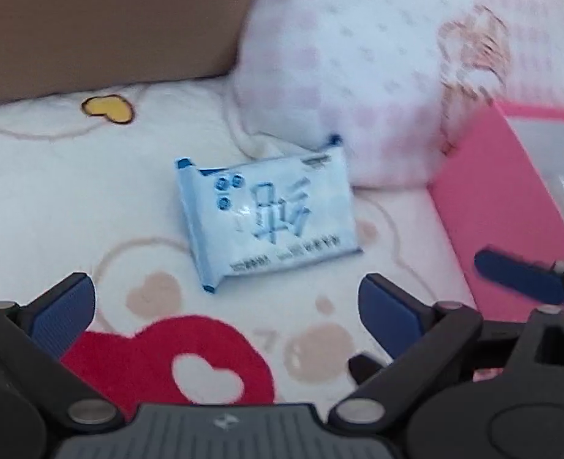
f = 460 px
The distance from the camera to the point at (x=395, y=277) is 32.4 centimetres.
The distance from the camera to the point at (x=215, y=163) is 32.6 centimetres.
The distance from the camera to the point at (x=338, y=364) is 28.0 centimetres.
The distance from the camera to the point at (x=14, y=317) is 9.3 centimetres.
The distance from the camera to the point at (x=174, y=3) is 28.5 centimetres.
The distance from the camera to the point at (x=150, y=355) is 24.5 centimetres.
